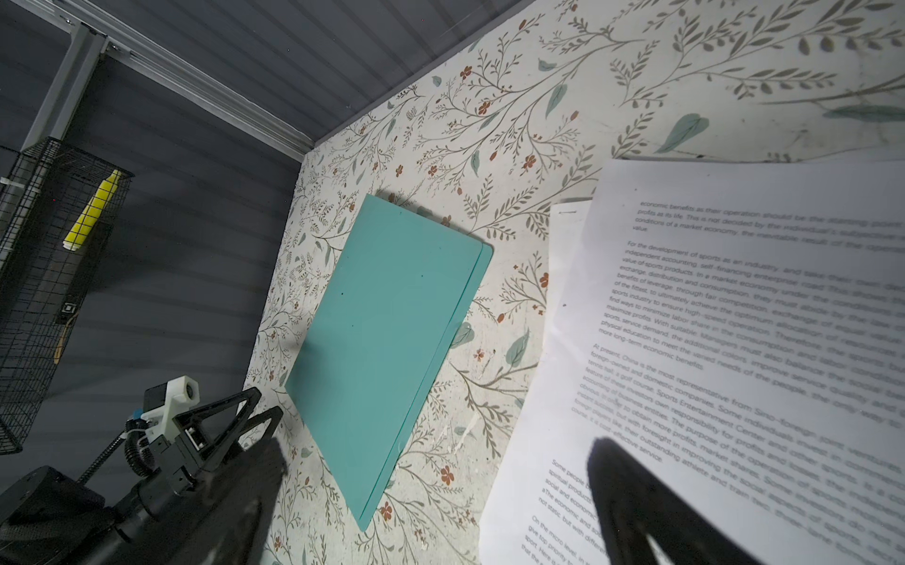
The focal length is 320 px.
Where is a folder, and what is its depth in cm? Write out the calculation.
Position in the image: (410, 271)
Opposite edges: (325, 460), (431, 220)
Size in the image = sqrt((431 - 325)^2 + (460 - 220)^2) = 262 px
Physical size: about 30.8 cm
Distance from the camera = focal length * physical size / size in the image = 320 * 30.8 / 262 = 37.6 cm
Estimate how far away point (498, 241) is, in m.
0.305
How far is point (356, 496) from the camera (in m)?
0.346
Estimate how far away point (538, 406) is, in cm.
23.8
